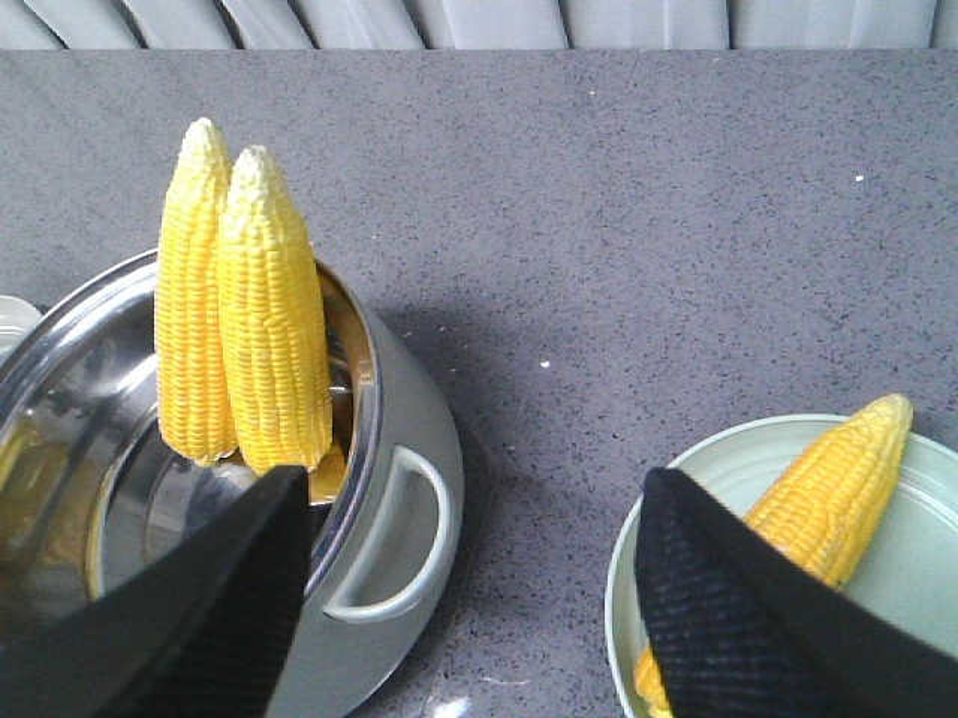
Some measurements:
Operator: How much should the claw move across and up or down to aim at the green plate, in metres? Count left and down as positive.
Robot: [-0.199, 0.154]
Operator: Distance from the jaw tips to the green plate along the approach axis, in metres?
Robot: 0.177
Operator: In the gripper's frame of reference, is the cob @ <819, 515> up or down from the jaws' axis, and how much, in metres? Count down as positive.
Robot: 0.115
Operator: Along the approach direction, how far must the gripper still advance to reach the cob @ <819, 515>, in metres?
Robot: 0.168
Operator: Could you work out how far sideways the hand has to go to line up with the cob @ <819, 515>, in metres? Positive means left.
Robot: -0.148
